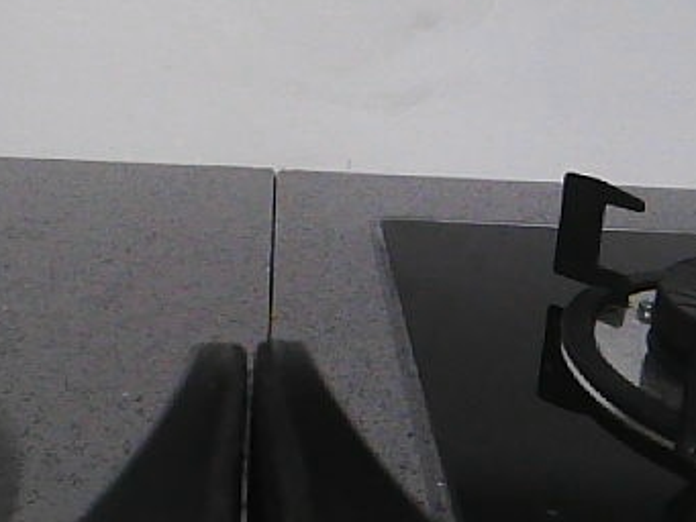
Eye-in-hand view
depth of the point at x=111, y=361
Use millimeters. No need to be exact. -> approx. 416 mm
Distance from camera: which is greater, the point at x=41, y=121 or the point at x=294, y=439? -> the point at x=41, y=121
Could you check which is nearer to the camera, the point at x=58, y=39 or the point at x=68, y=366? -> the point at x=68, y=366
Tell me the distance between the camera and the point at x=358, y=268. Use millimeters. No need to be exact. -> approx. 532 mm
How far from the camera would you say the point at x=70, y=433 is? Use millimeters. No need to be exact. -> approx. 369 mm
Taking depth into account, what's the distance between the point at x=41, y=121 and the point at x=70, y=433? Use millimeters. No need to be exact. -> approx. 339 mm
distance from the point at x=111, y=361 to the point at x=358, y=268? Use millimeters. No need to be exact. -> approx. 160 mm
